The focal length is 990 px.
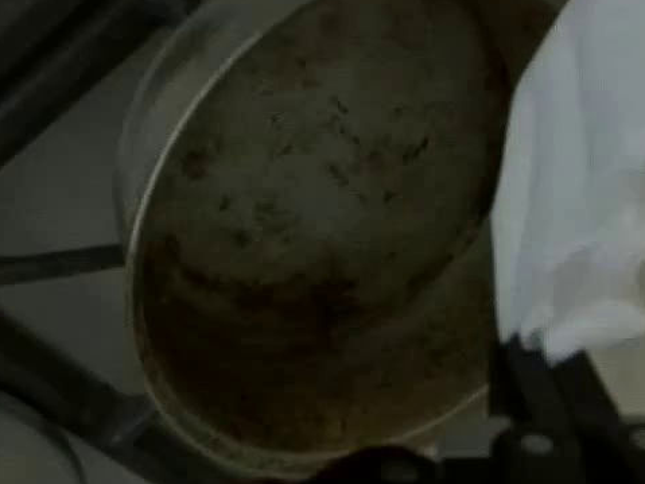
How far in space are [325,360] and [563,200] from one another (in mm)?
205

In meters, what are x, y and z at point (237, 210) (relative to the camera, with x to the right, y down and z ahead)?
(-0.027, -0.010, 0.316)

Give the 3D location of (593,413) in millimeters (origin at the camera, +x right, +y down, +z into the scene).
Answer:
(38, 24, 136)

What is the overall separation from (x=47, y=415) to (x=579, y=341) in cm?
24.9

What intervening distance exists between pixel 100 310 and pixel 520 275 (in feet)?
0.746

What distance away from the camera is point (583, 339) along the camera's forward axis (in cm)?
15.5

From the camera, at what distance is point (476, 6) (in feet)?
1.012

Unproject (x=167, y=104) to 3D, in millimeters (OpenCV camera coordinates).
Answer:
(-39, -35, 255)

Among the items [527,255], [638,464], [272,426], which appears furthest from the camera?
[272,426]

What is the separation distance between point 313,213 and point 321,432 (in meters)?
0.072

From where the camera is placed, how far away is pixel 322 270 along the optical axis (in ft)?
1.119

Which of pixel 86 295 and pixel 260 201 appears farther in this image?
pixel 86 295

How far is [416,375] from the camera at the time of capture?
0.333 m

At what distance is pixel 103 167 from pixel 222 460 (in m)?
0.105

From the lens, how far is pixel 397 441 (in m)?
0.310

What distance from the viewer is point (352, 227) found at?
1.105ft

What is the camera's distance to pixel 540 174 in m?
0.158

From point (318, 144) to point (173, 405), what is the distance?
95mm

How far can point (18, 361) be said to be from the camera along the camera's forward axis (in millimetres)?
340

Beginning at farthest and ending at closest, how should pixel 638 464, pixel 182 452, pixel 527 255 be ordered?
pixel 182 452, pixel 527 255, pixel 638 464

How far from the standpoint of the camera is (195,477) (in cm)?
40.4

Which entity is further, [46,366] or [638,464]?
[46,366]

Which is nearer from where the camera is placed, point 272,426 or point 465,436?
point 272,426
